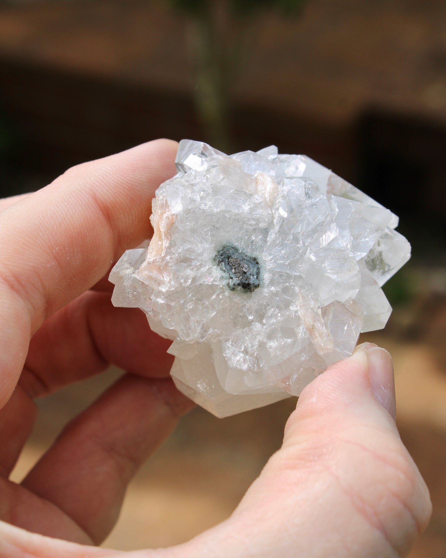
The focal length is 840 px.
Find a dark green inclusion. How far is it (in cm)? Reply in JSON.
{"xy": [238, 268], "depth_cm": 15.7}
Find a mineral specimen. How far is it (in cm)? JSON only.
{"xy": [259, 274], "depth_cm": 15.7}
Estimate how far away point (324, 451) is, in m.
0.139
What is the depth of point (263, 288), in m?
0.157
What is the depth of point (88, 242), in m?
0.167
